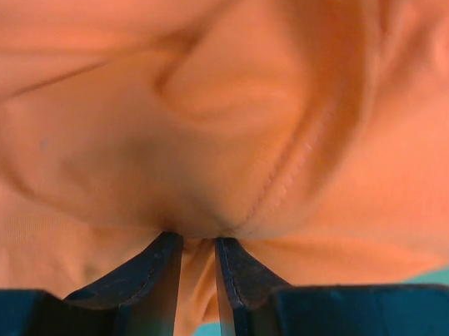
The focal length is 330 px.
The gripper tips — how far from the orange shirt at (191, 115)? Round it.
5 centimeters

